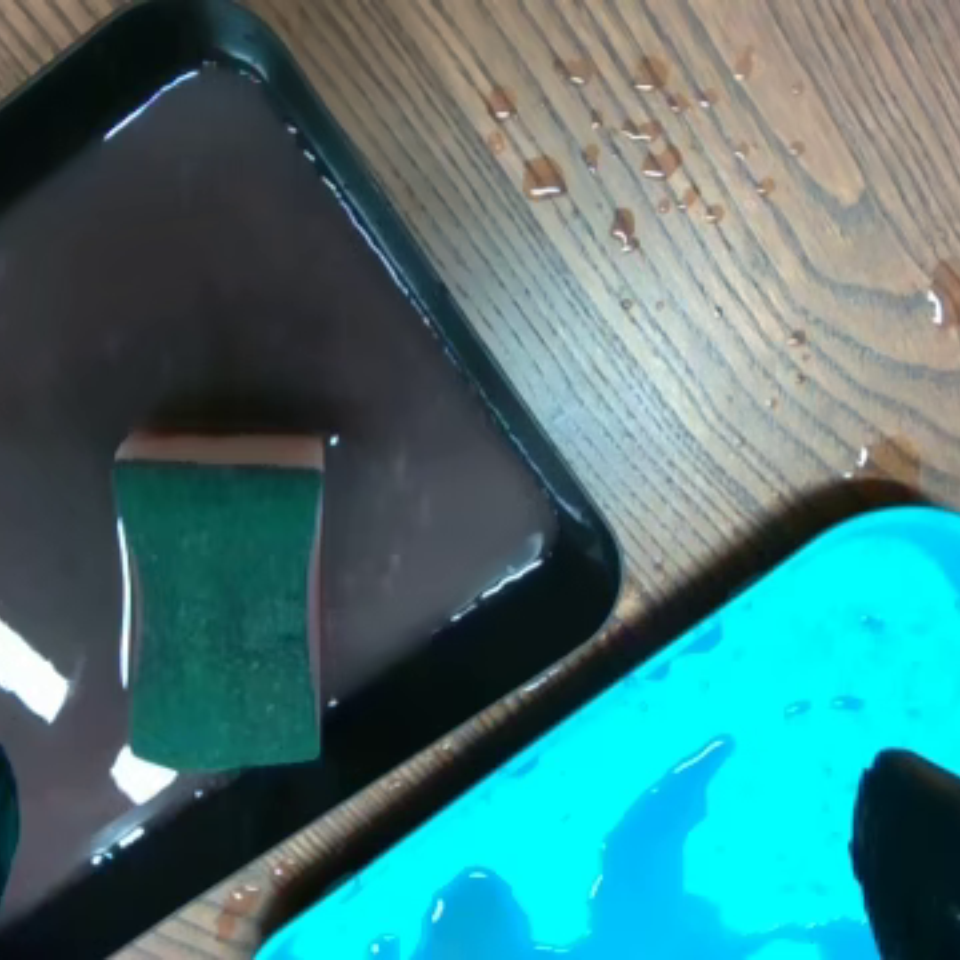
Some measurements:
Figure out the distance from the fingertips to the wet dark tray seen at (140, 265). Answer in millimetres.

184 millimetres

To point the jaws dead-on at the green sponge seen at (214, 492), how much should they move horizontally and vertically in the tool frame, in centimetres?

Left: 6 centimetres, then down: 3 centimetres

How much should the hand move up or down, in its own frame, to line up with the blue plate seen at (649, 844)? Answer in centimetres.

Down: 18 centimetres

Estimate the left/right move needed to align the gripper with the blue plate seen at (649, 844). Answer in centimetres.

Right: 8 centimetres

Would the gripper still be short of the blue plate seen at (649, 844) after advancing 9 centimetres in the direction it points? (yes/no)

Yes

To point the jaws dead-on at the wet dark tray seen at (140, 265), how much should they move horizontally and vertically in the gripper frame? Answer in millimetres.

Left: 79 millimetres, then up: 22 millimetres

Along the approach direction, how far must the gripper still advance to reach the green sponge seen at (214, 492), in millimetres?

127 millimetres

